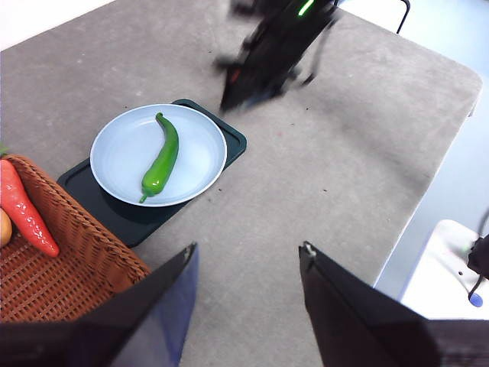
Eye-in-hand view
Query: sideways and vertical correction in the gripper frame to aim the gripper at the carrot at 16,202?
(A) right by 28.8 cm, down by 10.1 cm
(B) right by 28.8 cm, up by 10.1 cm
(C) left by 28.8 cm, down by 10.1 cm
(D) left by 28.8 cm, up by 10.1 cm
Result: (C) left by 28.8 cm, down by 10.1 cm
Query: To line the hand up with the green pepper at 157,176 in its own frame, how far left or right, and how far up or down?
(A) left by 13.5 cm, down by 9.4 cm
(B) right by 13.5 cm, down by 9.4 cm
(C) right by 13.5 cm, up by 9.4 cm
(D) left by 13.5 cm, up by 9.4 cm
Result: (A) left by 13.5 cm, down by 9.4 cm
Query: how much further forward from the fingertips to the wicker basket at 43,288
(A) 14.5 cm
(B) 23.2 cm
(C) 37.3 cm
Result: (B) 23.2 cm
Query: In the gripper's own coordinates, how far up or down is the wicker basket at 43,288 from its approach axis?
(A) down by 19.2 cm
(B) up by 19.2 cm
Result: (A) down by 19.2 cm
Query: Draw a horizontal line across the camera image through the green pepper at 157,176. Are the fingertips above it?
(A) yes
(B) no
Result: (B) no
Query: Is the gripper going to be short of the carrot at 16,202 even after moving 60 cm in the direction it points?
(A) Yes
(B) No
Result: (B) No
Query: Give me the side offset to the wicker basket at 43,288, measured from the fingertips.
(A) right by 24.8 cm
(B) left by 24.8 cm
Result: (B) left by 24.8 cm
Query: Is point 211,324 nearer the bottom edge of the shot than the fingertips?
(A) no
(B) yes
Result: (B) yes
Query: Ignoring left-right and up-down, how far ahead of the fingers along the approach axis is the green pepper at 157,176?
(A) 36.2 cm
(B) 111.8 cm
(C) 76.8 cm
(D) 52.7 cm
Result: (A) 36.2 cm
